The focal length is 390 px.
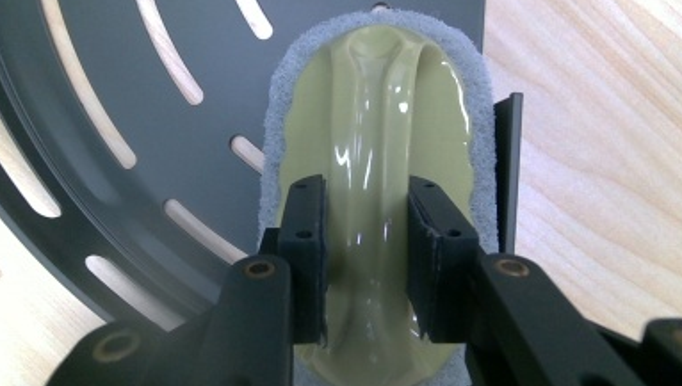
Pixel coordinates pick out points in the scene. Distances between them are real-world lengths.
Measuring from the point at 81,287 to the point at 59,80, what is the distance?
9.1 centimetres

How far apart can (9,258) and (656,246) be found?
283 millimetres

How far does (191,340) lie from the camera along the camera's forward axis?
2.45 inches

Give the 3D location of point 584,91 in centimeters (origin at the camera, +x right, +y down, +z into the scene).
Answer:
(10.2, -4.3, 16.4)

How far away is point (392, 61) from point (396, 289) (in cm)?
5.5

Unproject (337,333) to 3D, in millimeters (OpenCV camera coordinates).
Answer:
(-1, 34, 95)

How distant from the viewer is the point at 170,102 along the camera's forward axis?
162 mm

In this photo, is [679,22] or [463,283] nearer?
[463,283]

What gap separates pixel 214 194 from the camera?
165 mm

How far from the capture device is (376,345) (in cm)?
9.3

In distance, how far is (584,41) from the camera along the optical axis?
162 millimetres

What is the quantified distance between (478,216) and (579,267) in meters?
0.075

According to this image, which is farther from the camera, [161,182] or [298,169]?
[161,182]

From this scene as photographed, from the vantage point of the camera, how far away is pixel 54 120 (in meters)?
0.160

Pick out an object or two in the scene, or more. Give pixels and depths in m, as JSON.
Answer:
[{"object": "pale green scrubber", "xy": [378, 150], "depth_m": 0.092}]

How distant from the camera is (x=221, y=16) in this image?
15.9cm

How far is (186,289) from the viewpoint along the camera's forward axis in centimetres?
16.7

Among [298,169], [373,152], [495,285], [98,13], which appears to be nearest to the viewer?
[495,285]
